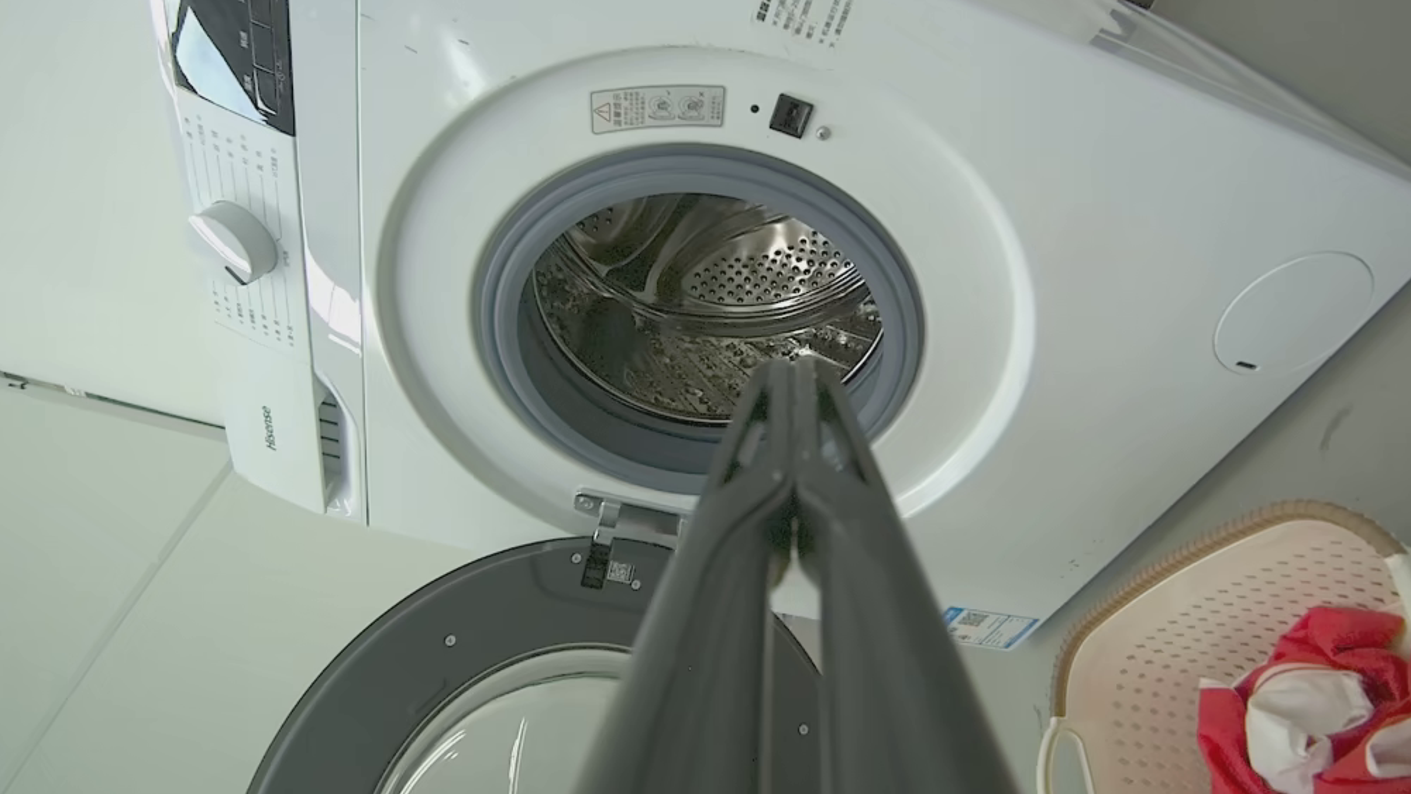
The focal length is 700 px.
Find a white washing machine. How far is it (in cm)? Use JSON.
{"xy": [616, 148], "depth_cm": 44.0}
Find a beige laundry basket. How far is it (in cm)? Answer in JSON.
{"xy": [1193, 621], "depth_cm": 52.1}
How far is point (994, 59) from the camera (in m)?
0.385
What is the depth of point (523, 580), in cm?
59.6
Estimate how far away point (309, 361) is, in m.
0.536
